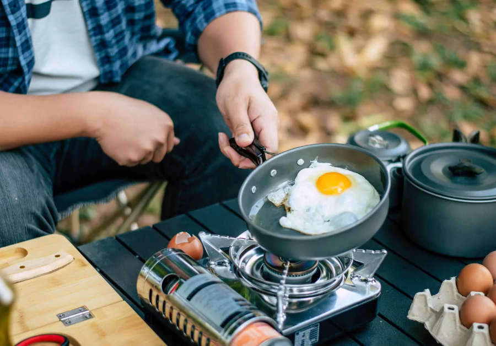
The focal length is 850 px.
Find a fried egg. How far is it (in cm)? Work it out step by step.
Location: (324, 199)
Edge pixels: (271, 203), (376, 192)
Size in the image = √((376 - 271)² + (203 - 192)²) = 106 px
True size ≈ 12.3 cm
Depth = focal length × true size / size in the image = 850 × 12.3 / 106 = 98.6 cm
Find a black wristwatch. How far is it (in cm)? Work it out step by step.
Location: (247, 58)
Edge pixels: (219, 62), (268, 74)
Size in the image = √((268 - 219)² + (74 - 62)²) = 50 px
True size ≈ 7.7 cm
Depth = focal length × true size / size in the image = 850 × 7.7 / 50 = 130.9 cm
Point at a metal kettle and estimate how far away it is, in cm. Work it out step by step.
Location: (388, 151)
Edge pixels: (378, 124), (400, 204)
Size in the image = √((400 - 378)² + (204 - 124)²) = 83 px
True size ≈ 12.0 cm
Depth = focal length × true size / size in the image = 850 × 12.0 / 83 = 122.9 cm
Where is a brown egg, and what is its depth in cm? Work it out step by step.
Location: (474, 279)
Edge pixels: (456, 284), (491, 275)
Size in the image = √((491 - 456)² + (284 - 275)²) = 36 px
True size ≈ 4.1 cm
Depth = focal length × true size / size in the image = 850 × 4.1 / 36 = 96.8 cm
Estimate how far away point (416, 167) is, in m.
1.140
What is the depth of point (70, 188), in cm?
137.9
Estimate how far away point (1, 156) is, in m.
1.188
